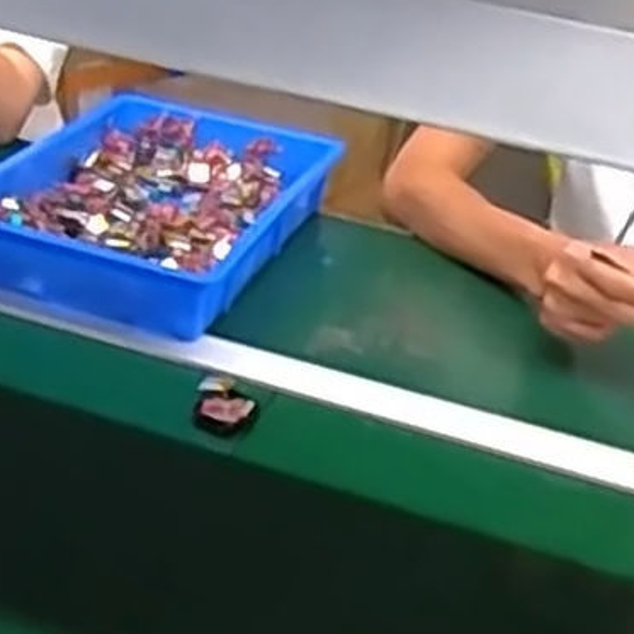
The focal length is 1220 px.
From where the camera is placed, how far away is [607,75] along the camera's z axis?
0.350 m

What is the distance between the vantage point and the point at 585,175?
1169mm

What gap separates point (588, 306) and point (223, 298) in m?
0.272

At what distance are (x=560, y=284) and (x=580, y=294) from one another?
0.021 metres

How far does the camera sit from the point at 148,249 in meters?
0.991

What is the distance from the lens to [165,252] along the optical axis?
0.984 meters

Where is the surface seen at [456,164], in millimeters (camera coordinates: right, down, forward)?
(132, -146, 1175)

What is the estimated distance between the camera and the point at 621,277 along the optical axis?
906mm

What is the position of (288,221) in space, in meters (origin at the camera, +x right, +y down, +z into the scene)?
(-0.025, -0.082, 1.049)

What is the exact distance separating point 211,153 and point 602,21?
84.8 cm

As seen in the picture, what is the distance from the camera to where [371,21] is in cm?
36.1

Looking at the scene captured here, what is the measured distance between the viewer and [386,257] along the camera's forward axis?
44.27 inches

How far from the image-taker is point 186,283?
887mm

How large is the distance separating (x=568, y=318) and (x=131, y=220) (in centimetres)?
37.1

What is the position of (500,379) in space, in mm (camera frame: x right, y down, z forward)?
(150, 52, 1011)

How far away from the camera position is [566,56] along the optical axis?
0.351m
